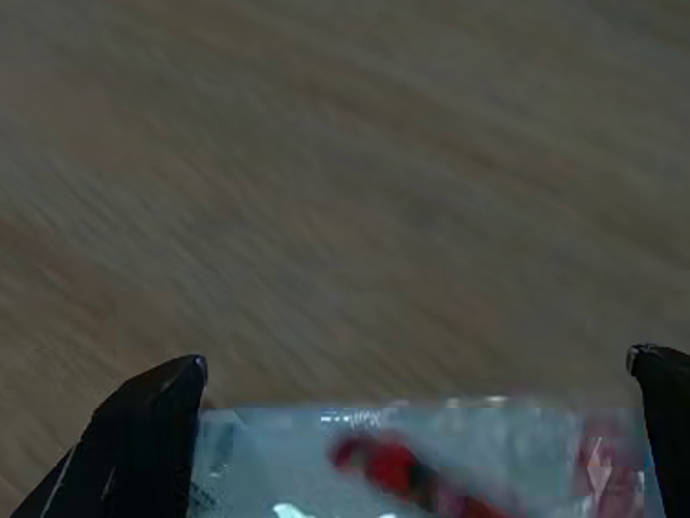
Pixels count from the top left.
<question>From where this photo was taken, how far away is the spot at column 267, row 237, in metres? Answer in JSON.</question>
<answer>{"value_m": 0.14}</answer>
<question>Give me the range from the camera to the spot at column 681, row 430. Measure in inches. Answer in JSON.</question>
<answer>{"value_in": 3}</answer>
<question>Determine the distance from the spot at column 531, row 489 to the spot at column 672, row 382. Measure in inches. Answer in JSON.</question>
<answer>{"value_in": 1}</answer>
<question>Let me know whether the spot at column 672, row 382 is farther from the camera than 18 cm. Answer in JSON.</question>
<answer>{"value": false}</answer>
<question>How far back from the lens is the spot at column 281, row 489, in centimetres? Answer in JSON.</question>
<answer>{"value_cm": 10}</answer>
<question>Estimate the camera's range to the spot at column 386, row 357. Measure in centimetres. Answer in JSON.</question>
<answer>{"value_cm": 13}</answer>
